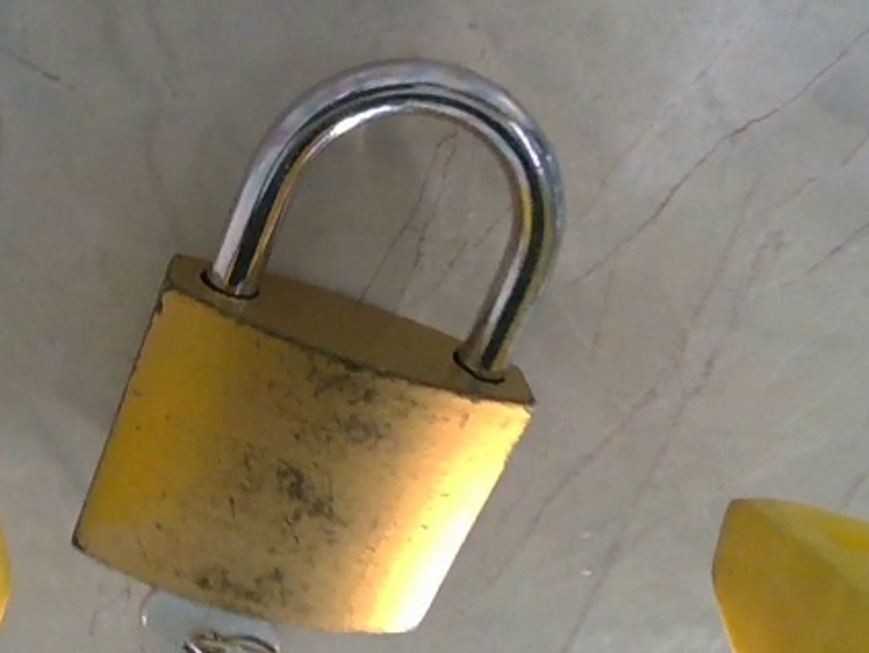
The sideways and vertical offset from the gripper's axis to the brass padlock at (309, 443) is 0.2 in to the left and 0.4 in up.
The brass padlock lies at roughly 3.6 in from the camera.
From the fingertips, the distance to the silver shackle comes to 2.0 in.
